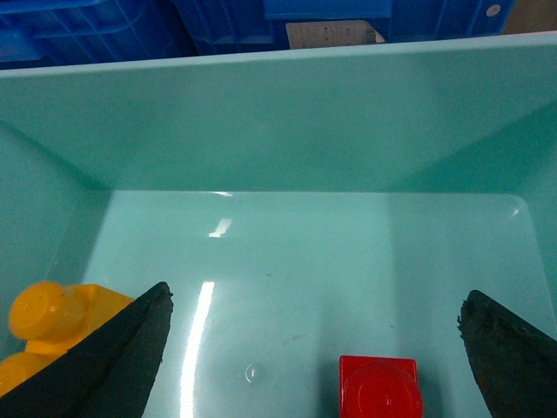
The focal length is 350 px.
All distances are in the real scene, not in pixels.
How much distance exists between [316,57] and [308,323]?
0.134 meters

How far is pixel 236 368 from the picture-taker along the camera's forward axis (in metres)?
0.189

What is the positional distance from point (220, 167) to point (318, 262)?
0.083 m

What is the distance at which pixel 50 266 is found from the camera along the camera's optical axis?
22.8cm

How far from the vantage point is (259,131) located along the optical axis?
18.0 cm

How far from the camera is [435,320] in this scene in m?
0.182

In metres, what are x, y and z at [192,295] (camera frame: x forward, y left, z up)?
(0.211, 0.055, -0.047)

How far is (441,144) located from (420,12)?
0.174m

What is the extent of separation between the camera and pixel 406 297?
190mm

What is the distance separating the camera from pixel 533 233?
0.193m

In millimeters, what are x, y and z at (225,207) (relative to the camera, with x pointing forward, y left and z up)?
(233, 39, 6)

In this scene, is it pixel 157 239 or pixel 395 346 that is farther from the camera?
pixel 157 239

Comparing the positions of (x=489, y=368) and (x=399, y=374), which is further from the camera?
(x=399, y=374)

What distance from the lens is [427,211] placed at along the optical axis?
0.685ft

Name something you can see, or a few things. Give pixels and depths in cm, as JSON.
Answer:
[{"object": "red block", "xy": [380, 385], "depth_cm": 12.2}]

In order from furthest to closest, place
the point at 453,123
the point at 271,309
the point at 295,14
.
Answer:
the point at 295,14 > the point at 271,309 > the point at 453,123

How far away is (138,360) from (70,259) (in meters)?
0.189

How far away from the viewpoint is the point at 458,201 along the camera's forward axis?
0.682 ft
